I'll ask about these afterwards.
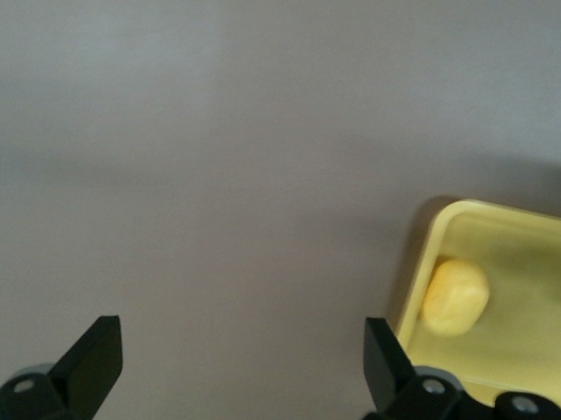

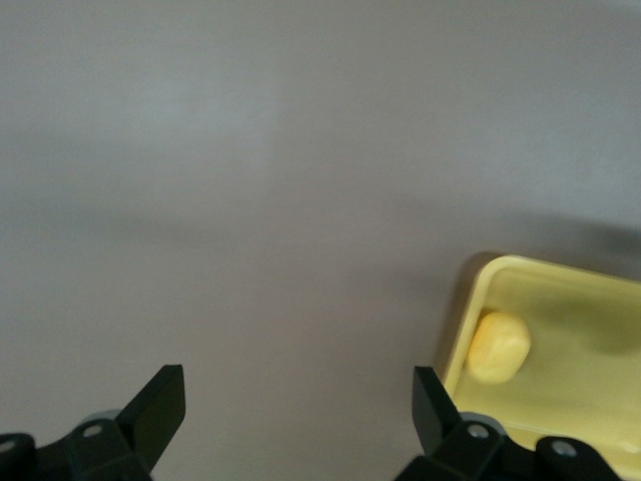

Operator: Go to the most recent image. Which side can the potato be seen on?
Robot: Right.
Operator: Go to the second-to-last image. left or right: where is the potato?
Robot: Right.
